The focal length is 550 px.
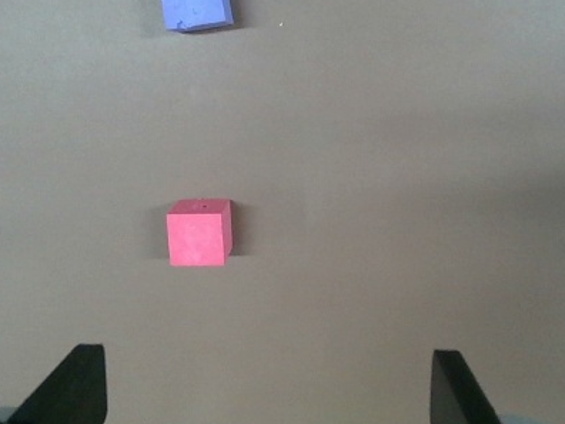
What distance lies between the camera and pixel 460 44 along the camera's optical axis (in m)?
0.587

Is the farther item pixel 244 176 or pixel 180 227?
pixel 244 176

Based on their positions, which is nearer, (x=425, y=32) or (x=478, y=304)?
(x=425, y=32)

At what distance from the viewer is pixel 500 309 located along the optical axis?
667 millimetres

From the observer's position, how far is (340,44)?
59.4cm

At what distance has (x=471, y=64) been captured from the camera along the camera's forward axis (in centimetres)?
59.2

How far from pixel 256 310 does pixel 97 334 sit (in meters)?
0.200

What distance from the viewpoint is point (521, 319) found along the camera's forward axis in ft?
2.196

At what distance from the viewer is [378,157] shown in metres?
0.625

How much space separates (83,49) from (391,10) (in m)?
0.343

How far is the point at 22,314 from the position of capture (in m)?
0.702

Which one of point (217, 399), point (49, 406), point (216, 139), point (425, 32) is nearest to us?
point (49, 406)

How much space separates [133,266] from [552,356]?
525 millimetres

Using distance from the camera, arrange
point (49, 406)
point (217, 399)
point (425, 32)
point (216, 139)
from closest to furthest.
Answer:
point (49, 406), point (425, 32), point (216, 139), point (217, 399)

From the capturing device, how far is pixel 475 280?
2.162ft

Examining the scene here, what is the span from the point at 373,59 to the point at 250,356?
38.8 cm

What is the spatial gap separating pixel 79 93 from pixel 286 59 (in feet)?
0.778

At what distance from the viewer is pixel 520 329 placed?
67.3 centimetres

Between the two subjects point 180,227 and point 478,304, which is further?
point 478,304

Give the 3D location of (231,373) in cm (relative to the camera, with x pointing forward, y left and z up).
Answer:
(71.0, 6.3, -20.1)

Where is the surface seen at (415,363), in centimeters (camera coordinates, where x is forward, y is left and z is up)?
(69.2, -16.5, -18.7)

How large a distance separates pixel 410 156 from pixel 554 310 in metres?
0.262

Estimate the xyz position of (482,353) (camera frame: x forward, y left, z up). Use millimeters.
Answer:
(684, -247, -174)
